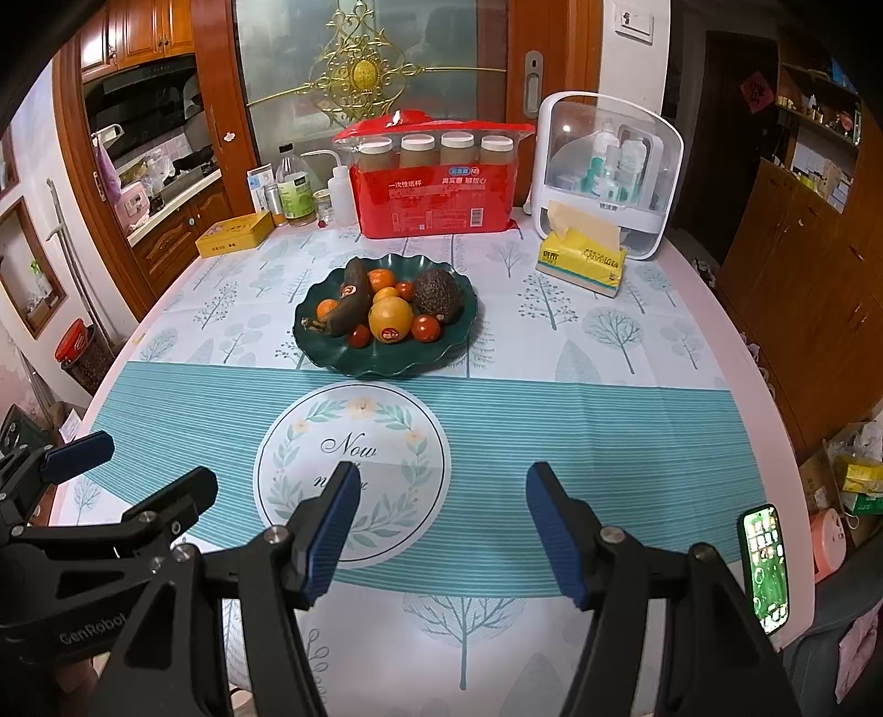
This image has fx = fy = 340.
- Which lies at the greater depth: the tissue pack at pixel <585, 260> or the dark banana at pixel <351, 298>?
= tissue pack
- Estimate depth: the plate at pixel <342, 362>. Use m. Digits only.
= 0.383
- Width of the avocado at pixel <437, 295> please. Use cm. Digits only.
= 6.9
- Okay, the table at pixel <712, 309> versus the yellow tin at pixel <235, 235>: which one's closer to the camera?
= table
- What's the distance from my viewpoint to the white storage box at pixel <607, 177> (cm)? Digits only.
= 46.0
